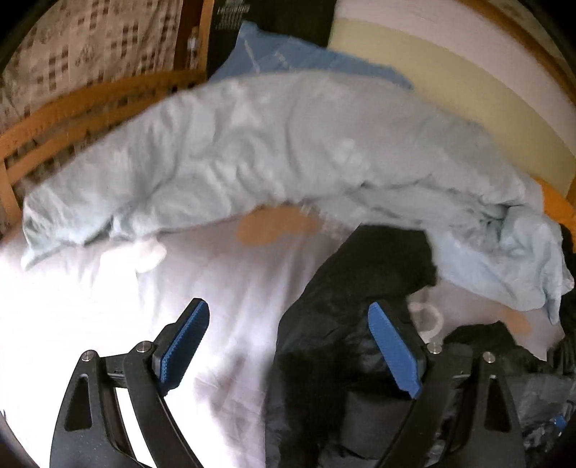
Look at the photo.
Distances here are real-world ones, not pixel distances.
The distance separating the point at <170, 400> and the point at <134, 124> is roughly 45.4 centimeters.
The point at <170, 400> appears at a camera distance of 14.7 centimeters.
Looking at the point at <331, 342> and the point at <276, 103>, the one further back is the point at <276, 103>.
